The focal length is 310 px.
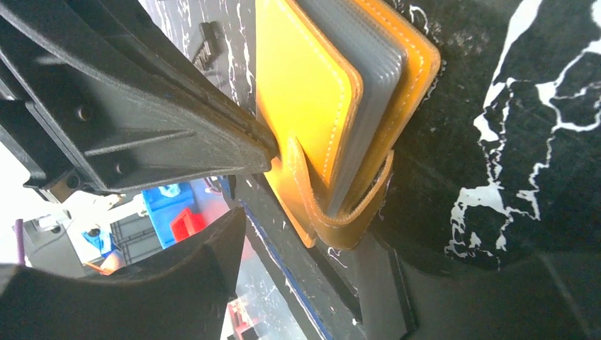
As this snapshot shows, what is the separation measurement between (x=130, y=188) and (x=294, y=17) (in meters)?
0.109

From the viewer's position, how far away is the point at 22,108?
0.122 m

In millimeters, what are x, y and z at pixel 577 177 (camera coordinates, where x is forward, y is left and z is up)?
(69, -62, -1)

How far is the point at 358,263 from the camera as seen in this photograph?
12.5 cm

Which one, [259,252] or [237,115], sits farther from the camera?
[259,252]

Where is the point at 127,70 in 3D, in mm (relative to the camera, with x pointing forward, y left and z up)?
(115, 66, 39)

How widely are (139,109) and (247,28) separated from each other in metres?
0.099

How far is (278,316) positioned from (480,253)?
35.0 cm

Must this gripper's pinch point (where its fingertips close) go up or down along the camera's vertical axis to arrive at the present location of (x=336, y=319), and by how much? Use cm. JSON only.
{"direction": "down", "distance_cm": 9.1}

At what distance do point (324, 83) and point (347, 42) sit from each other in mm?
15

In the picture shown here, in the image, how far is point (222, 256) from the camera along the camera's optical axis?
10.4 cm

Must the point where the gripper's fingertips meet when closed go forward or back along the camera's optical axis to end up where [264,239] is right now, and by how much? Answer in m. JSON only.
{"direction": "forward", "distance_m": 0.177}

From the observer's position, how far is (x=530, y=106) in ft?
0.236

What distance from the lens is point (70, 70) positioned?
0.118m

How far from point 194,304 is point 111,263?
2851 mm

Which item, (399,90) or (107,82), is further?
(107,82)

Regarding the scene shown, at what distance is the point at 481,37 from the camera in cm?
7.6

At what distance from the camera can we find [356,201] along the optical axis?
0.118 m

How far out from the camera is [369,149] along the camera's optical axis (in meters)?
0.103

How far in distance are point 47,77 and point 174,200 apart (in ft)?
2.295

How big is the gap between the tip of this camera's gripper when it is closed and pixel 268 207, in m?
0.147

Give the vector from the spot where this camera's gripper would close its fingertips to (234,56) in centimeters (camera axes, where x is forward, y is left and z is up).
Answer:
(7.8, 4.7, 10.6)

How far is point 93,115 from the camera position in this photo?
0.132 meters

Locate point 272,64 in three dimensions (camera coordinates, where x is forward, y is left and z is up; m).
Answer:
(0.119, 0.011, 0.042)

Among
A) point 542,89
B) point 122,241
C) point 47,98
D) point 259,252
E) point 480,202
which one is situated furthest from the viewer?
point 122,241

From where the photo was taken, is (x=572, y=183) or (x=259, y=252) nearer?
(x=572, y=183)

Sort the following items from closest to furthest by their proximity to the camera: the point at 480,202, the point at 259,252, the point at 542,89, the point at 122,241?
the point at 542,89 → the point at 480,202 → the point at 259,252 → the point at 122,241
